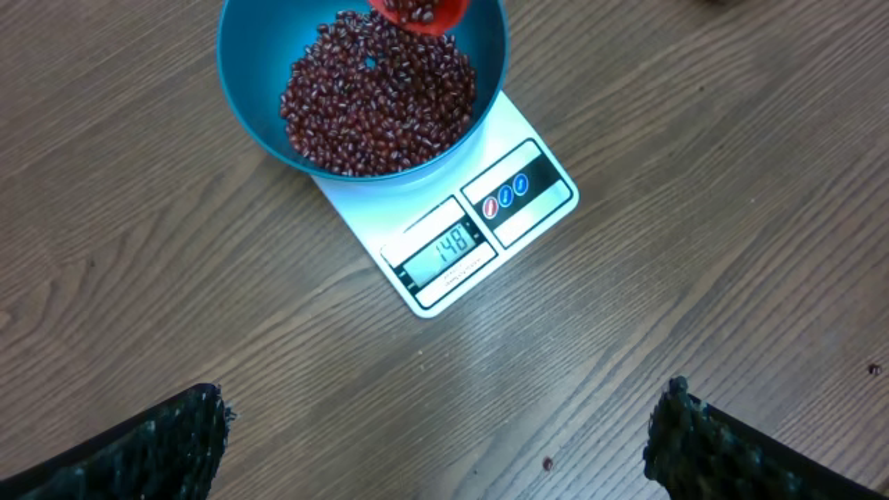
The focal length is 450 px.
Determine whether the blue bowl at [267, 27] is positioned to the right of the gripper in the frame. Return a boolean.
false

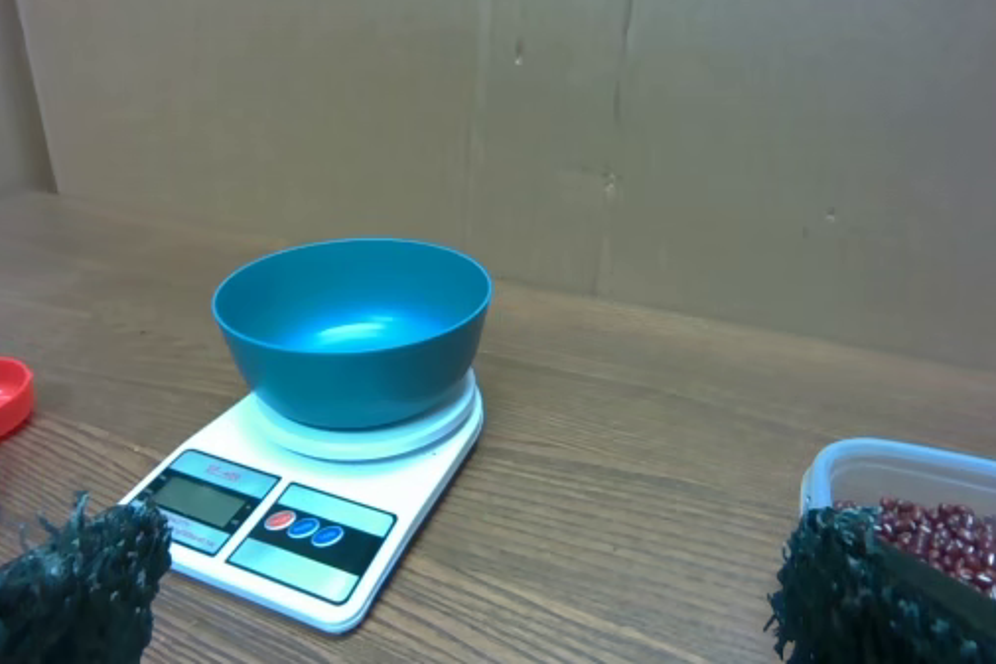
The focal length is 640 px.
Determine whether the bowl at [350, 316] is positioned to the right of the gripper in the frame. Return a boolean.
false

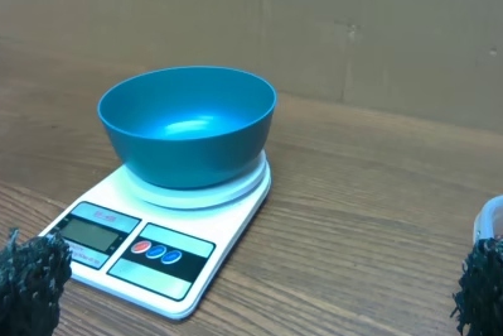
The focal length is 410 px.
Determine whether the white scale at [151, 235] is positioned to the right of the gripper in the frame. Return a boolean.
false

